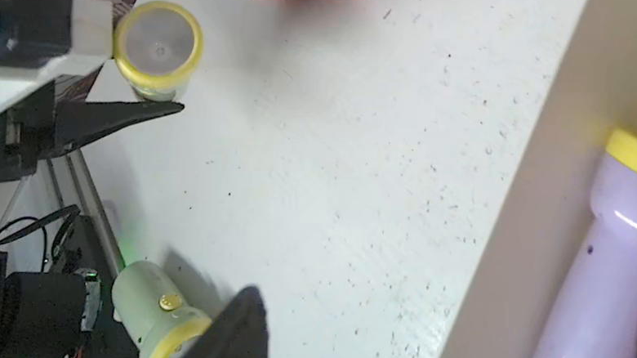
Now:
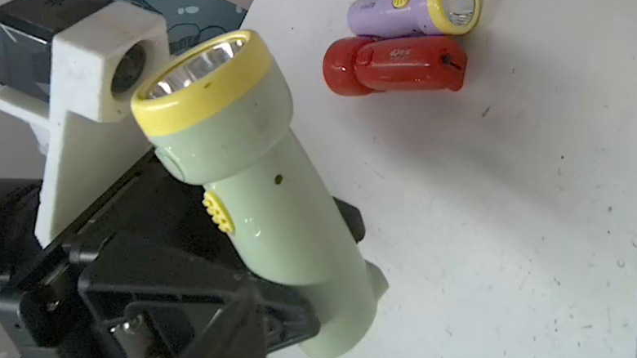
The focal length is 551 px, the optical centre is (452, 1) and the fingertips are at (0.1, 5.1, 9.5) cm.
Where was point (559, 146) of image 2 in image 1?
[448, 46]
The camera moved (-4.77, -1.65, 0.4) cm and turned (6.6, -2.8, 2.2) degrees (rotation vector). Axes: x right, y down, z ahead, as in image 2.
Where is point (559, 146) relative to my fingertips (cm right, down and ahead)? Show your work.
In image 1: (448, 46)
Lens distortion: small
With the camera's turn undone = (448, 46) rotated by (-6.6, 2.8, -2.2) degrees = (478, 110)
Shift in x = 478 − 559 = -81 px
Pixels from centre = 478 − 452 = 26 px
Depth = (focal length × move right − pixels from centre × move ahead) ÷ shift = (551 × (-4.77) − 26 × 0.4) ÷ (-81) = (-2628.27 − 10.4) ÷ (-81) = -2638.67 ÷ (-81) = 32.6 cm
Right of the camera ≈ 6.4 cm
Down from the camera ≈ 8.0 cm
From the fingertips = (right, down, depth) − fingertips = (6.4, 8.0, 32.6) − (0.1, 5.1, 9.5) = (6.3, 2.9, 23.1) cm
Between the fingers? no
